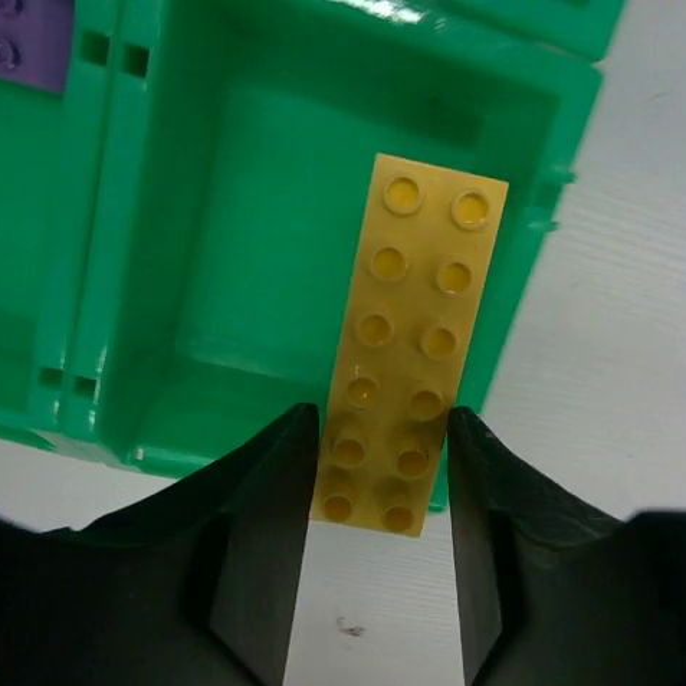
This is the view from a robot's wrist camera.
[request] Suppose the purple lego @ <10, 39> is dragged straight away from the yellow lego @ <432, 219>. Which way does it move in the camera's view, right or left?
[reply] left
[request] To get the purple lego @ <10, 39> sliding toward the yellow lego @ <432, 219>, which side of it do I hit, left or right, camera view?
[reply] left
